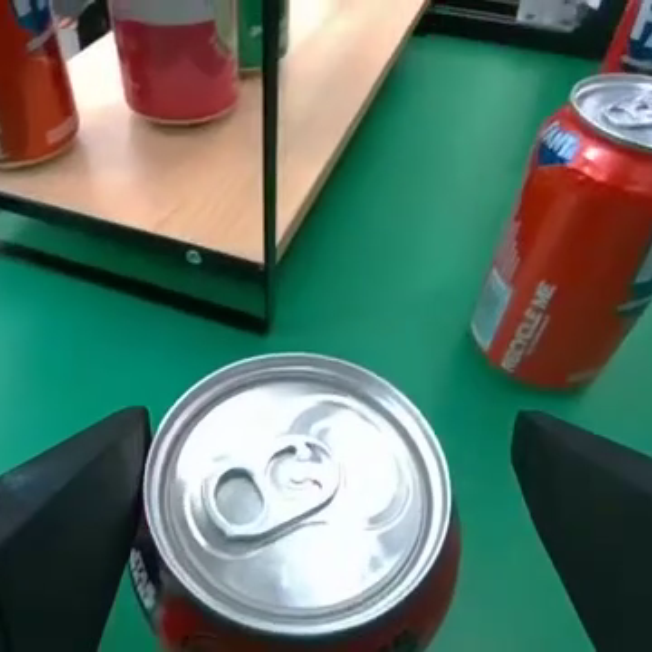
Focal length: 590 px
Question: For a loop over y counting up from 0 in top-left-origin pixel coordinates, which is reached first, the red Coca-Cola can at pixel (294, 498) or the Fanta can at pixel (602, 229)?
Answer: The Fanta can.

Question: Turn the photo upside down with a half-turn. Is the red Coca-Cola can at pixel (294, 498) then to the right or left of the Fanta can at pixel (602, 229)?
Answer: Right.

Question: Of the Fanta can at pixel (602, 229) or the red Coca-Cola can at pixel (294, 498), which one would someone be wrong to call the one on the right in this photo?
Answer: The red Coca-Cola can.

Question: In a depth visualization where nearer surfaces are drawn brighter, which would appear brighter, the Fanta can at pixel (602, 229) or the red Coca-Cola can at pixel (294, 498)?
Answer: The red Coca-Cola can.

